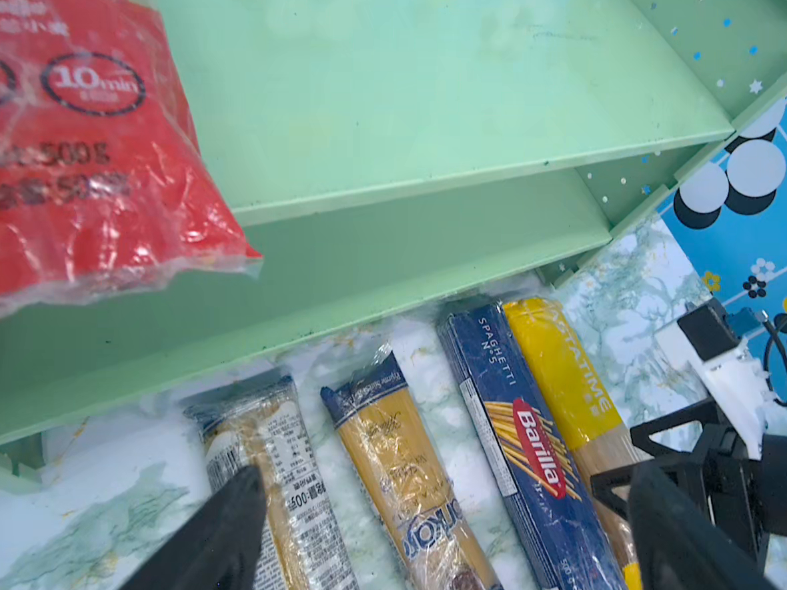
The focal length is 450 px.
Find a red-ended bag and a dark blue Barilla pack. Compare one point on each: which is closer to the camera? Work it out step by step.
Red-ended bag: pixel (37, 190), depth ≈ 9.9 cm
Dark blue Barilla pack: pixel (543, 490), depth ≈ 38.5 cm
Comparison: 9.9 < 38.5
Closer to the camera: red-ended bag
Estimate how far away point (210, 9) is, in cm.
20.2
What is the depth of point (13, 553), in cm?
28.3
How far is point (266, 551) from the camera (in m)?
0.303
